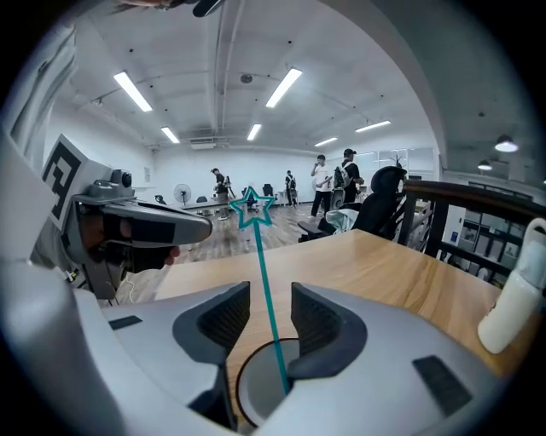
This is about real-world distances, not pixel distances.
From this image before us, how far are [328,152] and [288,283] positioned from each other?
7.030m

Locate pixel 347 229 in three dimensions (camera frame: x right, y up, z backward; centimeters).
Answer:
(65.4, -8.8, -99.5)

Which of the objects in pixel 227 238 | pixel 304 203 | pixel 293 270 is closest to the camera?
pixel 293 270

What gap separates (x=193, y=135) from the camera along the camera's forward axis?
376.8cm

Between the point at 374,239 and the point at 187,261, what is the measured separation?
220.0cm

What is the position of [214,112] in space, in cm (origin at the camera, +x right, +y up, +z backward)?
(-157.6, 300.4, -283.9)

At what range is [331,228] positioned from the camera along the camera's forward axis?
1.204 metres

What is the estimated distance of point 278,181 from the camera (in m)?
5.679

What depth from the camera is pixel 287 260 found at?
1.219ft

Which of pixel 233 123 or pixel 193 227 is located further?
pixel 233 123

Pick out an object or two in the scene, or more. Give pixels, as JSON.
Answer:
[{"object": "stick", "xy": [260, 255]}, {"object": "half-hidden cup", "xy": [245, 379]}]

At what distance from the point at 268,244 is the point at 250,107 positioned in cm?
402.3

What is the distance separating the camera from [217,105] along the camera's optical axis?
264.8 centimetres

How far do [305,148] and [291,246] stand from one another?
6.380 metres

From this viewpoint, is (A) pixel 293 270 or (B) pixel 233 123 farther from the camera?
(B) pixel 233 123

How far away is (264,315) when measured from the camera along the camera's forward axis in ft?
0.665

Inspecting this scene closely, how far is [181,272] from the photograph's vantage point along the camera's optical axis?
0.319 metres

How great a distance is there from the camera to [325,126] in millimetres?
4508
